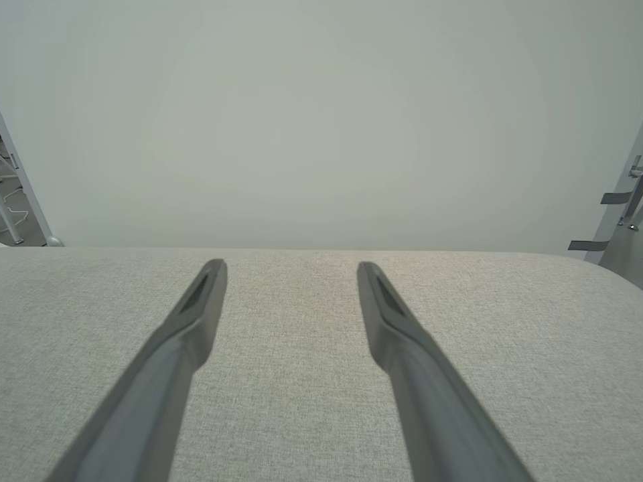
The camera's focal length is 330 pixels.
Q: Is the spot at pixel [473, 43] at less than 1000 millimetres from the camera? Answer yes or no.
A: Yes
Q: Is the spot at pixel [536, 92] at less than 300 millimetres from the camera? Answer yes or no.
A: No
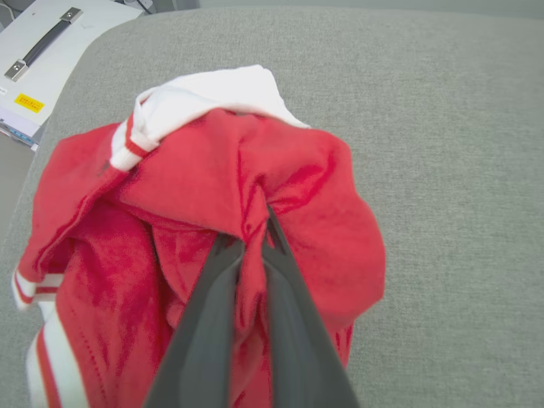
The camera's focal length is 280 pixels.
Q: Is the spot at pixel [367, 379] at less than 200 millimetres from the camera? Answer yes or no.
A: Yes
Q: Is the spot at pixel [424, 216] at less than 80 millimetres from the camera? Answer yes or no.
A: No
